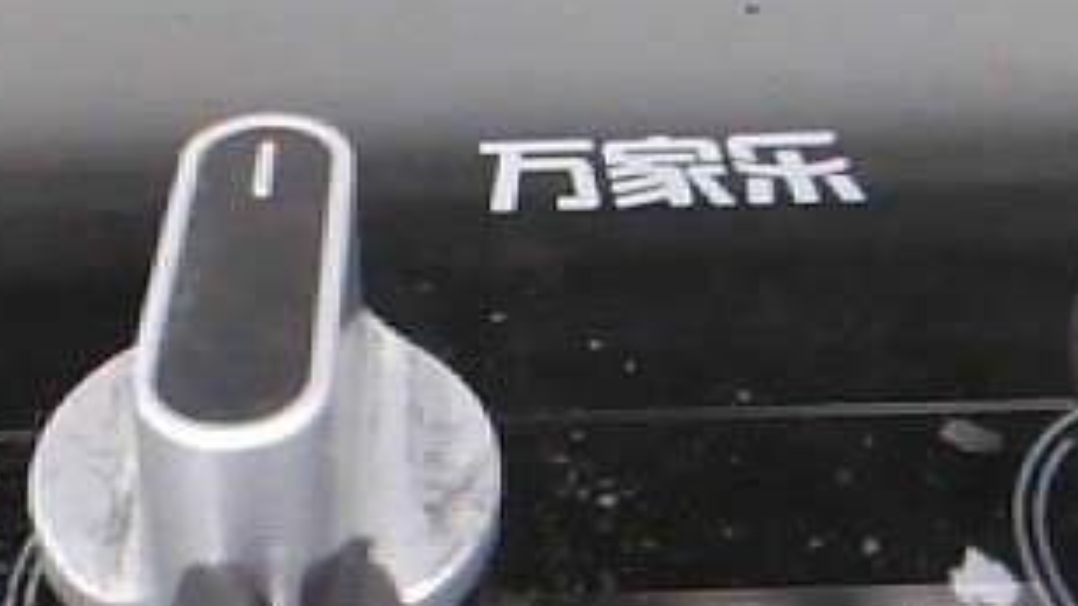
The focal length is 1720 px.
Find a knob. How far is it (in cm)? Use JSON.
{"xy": [271, 425], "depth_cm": 13.0}
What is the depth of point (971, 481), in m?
0.18
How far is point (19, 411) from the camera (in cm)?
19.1
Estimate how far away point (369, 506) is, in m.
0.15
